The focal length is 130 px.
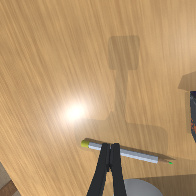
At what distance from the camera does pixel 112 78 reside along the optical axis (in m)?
0.162

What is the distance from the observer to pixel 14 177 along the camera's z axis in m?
0.360

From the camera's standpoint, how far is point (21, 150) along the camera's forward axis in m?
0.303

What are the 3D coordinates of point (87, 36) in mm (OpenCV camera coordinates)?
(-11, -75, 157)

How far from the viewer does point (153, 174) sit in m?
0.186

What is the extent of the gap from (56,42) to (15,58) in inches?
3.17

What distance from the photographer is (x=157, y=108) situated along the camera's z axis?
0.490 ft

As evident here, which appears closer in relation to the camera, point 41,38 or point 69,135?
point 41,38

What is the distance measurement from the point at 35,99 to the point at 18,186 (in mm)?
284

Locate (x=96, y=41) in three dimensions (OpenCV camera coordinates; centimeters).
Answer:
(0.1, -6.8, 15.4)

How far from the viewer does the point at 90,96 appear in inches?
7.29

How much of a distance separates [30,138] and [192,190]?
0.970 feet

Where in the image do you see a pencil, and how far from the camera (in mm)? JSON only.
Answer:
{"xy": [127, 153], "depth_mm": 182}

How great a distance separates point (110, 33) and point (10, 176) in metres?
0.418

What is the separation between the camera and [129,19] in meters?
0.131

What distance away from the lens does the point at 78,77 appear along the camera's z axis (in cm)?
18.2
